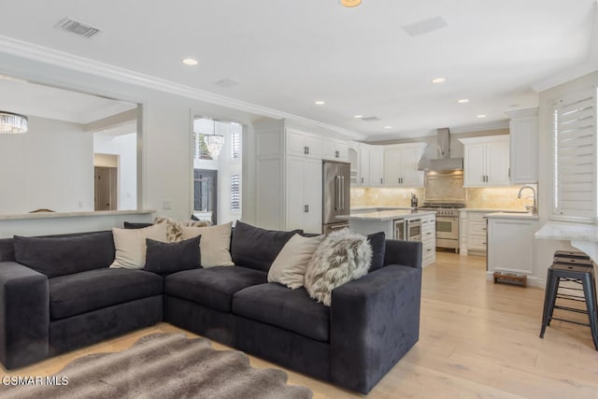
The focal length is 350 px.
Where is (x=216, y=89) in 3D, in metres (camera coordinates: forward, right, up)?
(4.75, -1.11, 1.48)

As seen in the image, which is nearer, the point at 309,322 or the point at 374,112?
the point at 309,322

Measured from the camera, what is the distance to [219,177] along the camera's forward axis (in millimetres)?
9883

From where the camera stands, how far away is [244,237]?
358 centimetres

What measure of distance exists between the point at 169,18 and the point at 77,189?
16.9 ft

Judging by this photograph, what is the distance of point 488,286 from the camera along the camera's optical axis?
183 inches

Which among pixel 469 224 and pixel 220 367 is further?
pixel 469 224

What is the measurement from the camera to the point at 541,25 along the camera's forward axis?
116 inches

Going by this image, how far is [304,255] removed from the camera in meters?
2.78

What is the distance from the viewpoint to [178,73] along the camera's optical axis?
412cm

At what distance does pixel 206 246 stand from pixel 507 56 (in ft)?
11.9

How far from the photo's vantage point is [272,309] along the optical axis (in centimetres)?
240

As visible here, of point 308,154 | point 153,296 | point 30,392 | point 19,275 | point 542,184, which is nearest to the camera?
point 30,392

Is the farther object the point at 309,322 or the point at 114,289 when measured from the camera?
the point at 114,289

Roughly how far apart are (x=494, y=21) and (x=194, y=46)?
261 centimetres

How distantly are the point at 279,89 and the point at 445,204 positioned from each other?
473 cm

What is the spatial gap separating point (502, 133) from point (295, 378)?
22.4 ft

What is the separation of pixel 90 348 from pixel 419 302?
2595 millimetres

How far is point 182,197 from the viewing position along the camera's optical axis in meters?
4.77

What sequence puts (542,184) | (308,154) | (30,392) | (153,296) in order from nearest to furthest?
1. (30,392)
2. (153,296)
3. (542,184)
4. (308,154)

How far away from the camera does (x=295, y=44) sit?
331 centimetres

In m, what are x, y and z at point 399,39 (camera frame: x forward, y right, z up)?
(3.19, 0.90, 1.44)

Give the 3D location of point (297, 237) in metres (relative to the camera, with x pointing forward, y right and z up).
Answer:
(2.98, -0.01, -0.32)
